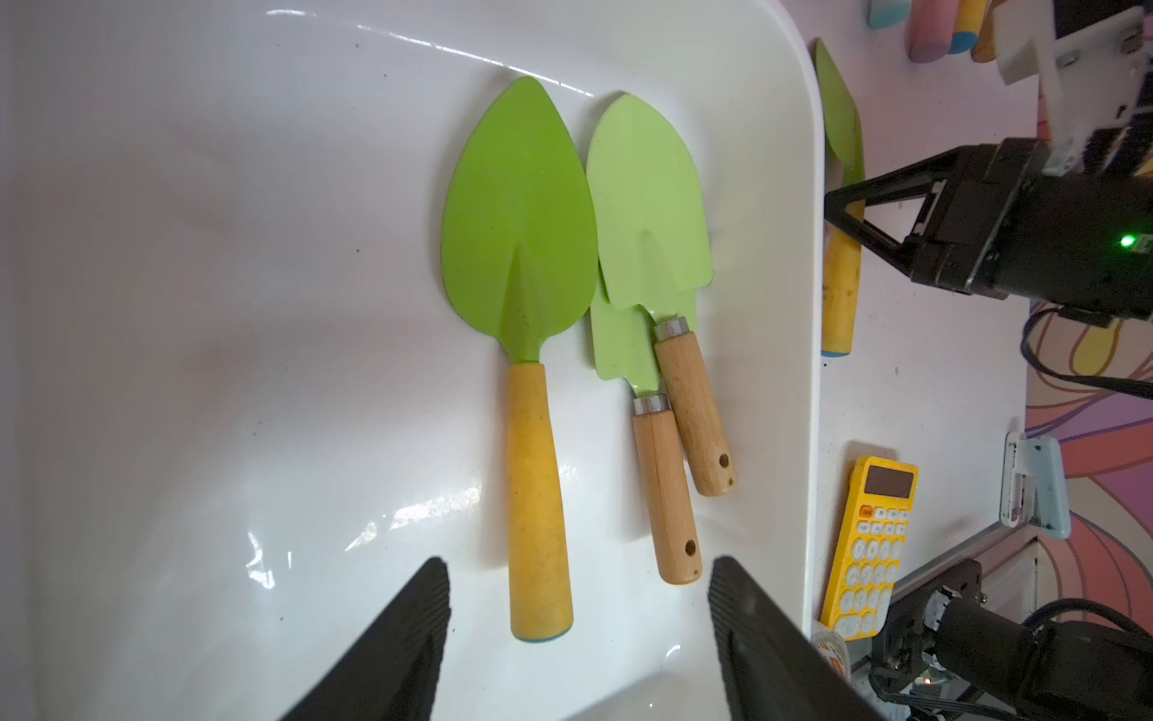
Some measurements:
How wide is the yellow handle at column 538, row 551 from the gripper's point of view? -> 2.1 cm
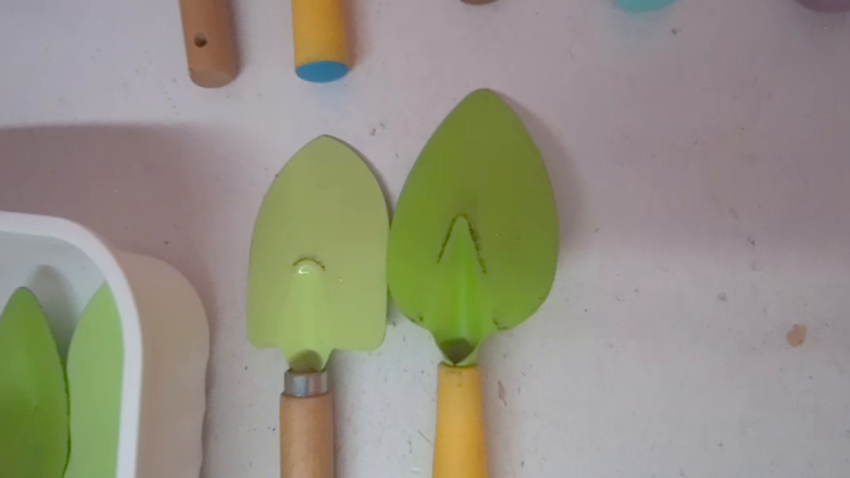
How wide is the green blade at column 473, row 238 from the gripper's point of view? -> 8.0 cm
